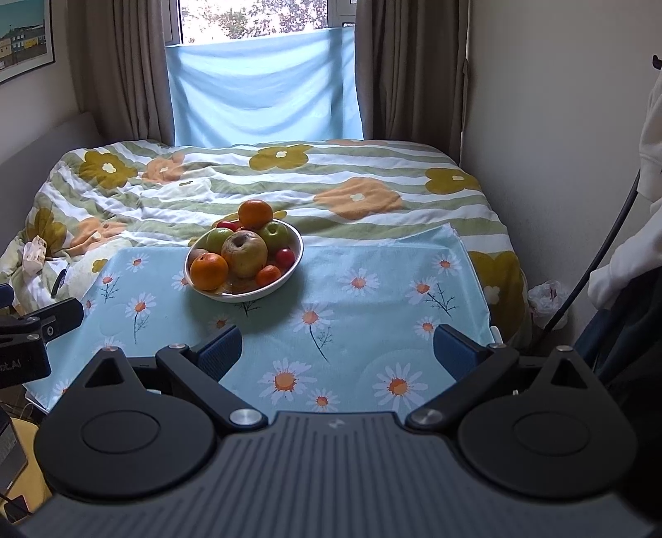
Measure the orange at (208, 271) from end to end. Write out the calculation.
Actual size ≈ 5.1 cm
Edge pixels: (200, 255), (217, 288)
Size in the image = √((217 − 200)² + (288 − 255)²) = 37 px
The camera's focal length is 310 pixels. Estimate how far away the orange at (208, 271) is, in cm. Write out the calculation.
Depth = focal length × actual size / size in the image = 310 × 5.1 / 37 = 42.7 cm
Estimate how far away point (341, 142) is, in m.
1.387
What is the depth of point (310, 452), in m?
0.047
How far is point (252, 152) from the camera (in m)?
1.293
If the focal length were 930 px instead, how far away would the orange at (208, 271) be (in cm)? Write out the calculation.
Depth = focal length × actual size / size in the image = 930 × 5.1 / 37 = 128.2 cm
